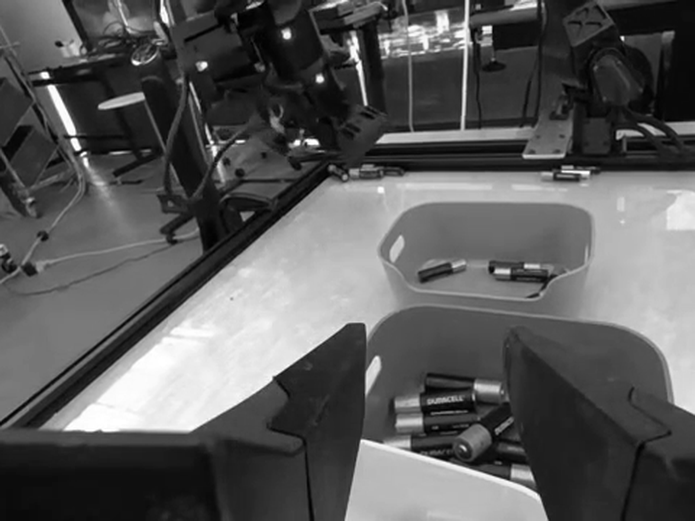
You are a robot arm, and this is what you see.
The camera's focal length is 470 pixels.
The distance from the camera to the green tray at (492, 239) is 40 centimetres.
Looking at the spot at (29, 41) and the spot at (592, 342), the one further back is the spot at (29, 41).
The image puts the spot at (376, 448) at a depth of 21 centimetres.
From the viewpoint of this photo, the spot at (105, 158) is 413 centimetres away.
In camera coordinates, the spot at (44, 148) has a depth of 381 centimetres.
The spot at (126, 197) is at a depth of 363 centimetres.
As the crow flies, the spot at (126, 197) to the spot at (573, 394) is 398 centimetres.
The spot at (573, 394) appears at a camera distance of 7 centimetres.
